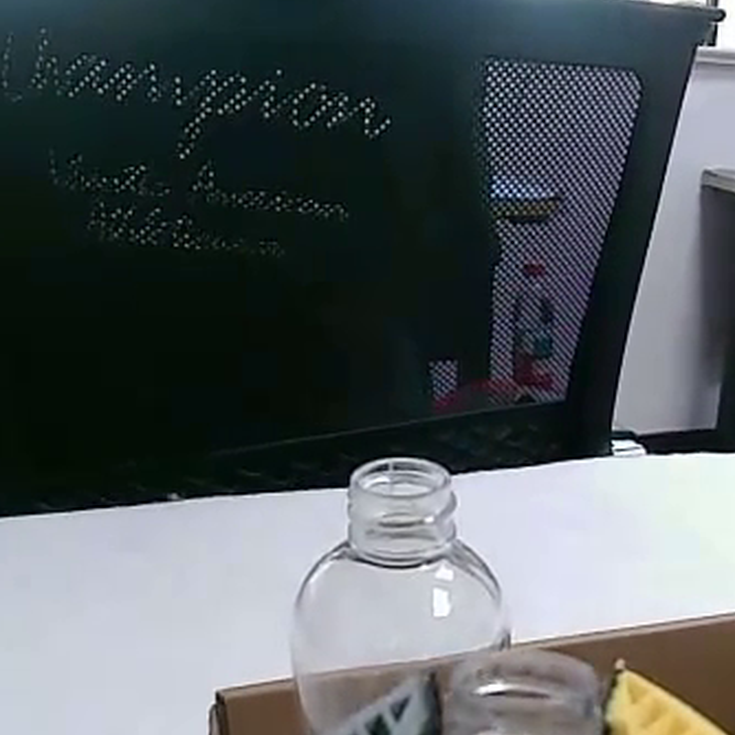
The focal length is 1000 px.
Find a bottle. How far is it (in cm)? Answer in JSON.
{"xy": [403, 593], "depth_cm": 18.1}
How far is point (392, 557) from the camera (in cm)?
18.2
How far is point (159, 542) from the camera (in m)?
0.36
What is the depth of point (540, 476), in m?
0.40
